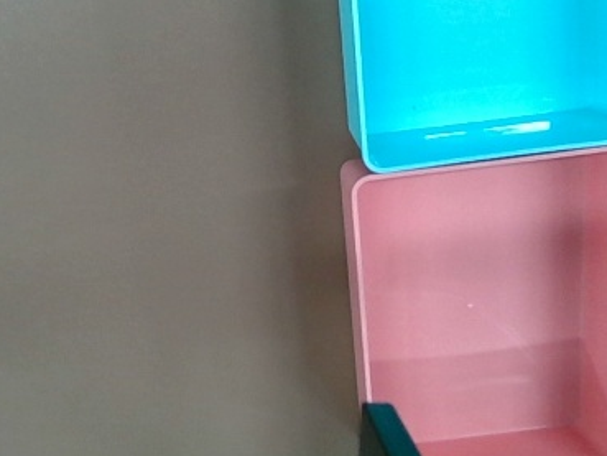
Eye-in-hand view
Comparing how far the blue bin near (347, 0) and pixel (194, 127) are from the camera, the farther is pixel (194, 127).
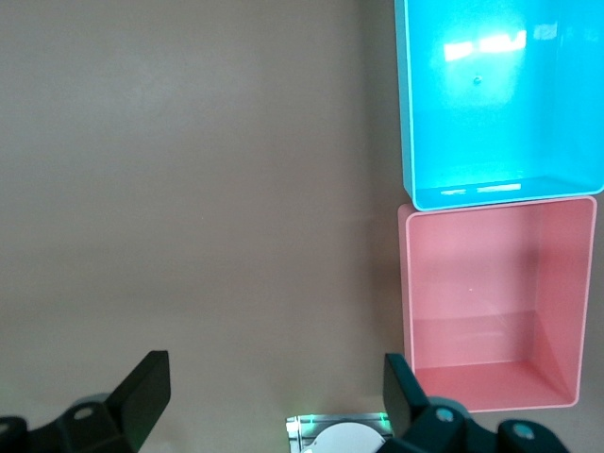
Comparing how far the blue bin near (409, 104) and the pink-red tub near (409, 311) are from the camera, the farther is the pink-red tub.
